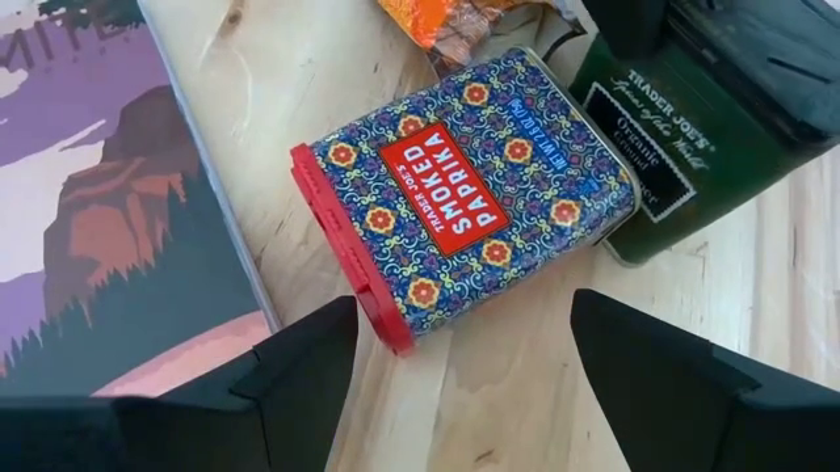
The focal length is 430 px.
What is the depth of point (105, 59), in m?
0.175
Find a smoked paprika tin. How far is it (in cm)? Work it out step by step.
Location: (474, 181)
Opposite edges: (338, 256), (588, 120)
Span in the image = √((588 - 338)² + (256 - 120)²) = 285 px
Real span ≈ 7.9 cm
Distance from the camera = focal length × real span / span in the image = 430 × 7.9 / 285 = 11.9 cm
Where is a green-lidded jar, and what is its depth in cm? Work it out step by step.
Location: (715, 110)
Opposite edges: (662, 26), (760, 190)
Span in the image = √((760 - 662)² + (190 - 26)²) = 191 px
Real span ≈ 4.4 cm
Distance from the camera = focal length × real span / span in the image = 430 × 4.4 / 191 = 9.9 cm
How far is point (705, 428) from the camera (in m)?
0.063
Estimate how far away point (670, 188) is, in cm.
11.8
